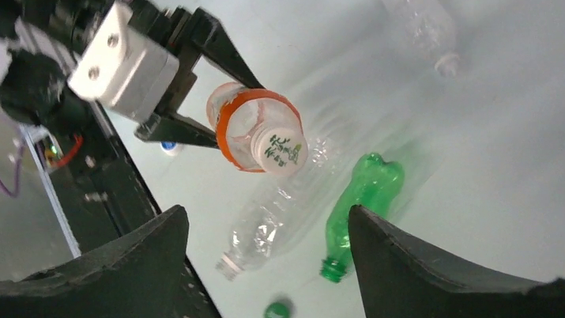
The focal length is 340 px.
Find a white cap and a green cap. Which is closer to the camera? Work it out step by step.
White cap: at (278, 142), depth ~ 21.0 cm
Green cap: at (278, 314), depth ~ 40.0 cm
Depths: 21.0 < 40.0
Closer: white cap
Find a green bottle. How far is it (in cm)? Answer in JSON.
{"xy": [378, 176], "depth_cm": 39.4}
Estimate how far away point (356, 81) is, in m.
0.505
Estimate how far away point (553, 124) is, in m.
0.441
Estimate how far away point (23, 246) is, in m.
0.489
